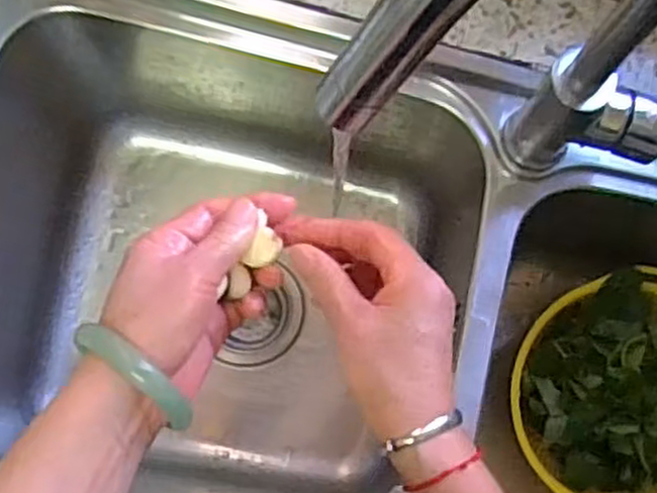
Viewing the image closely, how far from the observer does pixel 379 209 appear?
2.434ft

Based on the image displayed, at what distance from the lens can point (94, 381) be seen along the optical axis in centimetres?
34.1

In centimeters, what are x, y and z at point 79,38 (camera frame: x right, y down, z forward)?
(-18.7, -15.5, 64.2)

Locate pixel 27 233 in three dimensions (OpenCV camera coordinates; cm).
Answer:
(-24.3, -0.5, 66.7)

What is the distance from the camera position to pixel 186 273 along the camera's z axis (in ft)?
1.24

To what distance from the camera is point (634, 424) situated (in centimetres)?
59.7

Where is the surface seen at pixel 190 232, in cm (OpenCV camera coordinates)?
(-7.0, -0.5, 41.2)

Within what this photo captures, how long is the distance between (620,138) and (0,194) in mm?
450

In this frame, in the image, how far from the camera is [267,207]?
427mm

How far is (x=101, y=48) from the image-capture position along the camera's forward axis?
664mm

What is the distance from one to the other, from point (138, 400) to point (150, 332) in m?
0.03

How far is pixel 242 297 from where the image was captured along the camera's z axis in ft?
1.38

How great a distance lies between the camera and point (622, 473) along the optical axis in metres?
0.63

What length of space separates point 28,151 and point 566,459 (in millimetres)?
515

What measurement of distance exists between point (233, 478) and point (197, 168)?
299 millimetres

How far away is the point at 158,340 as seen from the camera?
0.36 m
